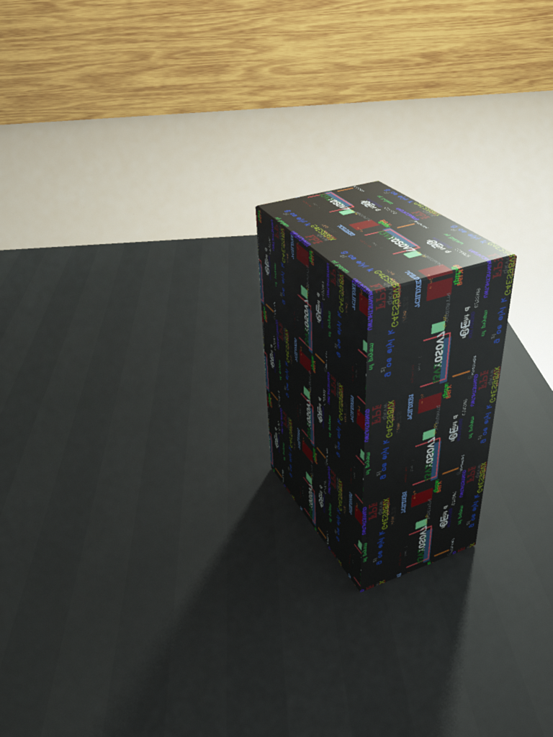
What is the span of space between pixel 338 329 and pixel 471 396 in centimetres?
6.8

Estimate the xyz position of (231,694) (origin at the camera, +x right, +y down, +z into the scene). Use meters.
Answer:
(-0.019, 0.137, 0.314)

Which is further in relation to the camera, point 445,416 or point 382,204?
point 382,204

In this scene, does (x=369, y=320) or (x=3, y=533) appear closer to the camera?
(x=369, y=320)

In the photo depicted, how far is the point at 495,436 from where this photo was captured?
45.1 cm

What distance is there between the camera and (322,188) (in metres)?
2.609

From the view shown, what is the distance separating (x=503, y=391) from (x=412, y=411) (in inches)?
8.01

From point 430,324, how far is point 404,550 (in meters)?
0.122

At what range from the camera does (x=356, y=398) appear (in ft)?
0.992

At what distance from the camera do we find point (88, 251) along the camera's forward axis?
712 mm

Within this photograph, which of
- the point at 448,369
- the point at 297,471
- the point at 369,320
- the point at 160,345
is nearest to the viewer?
the point at 369,320

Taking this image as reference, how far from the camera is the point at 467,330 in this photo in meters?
0.300

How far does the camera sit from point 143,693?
1.038 feet

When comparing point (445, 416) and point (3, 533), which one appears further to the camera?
point (3, 533)

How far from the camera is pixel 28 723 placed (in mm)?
307

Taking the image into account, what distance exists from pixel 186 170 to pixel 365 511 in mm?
2670

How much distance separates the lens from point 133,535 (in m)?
0.395

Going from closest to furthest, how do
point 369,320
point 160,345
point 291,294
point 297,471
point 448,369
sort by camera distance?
point 369,320 → point 448,369 → point 291,294 → point 297,471 → point 160,345

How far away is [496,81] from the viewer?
3.598 meters

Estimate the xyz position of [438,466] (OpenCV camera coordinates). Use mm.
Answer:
(73, 44, 334)

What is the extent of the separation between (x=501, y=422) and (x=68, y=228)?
2146mm

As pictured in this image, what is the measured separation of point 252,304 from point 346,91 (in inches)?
127.65

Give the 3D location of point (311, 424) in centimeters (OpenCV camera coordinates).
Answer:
(1.7, 2.7, 35.6)
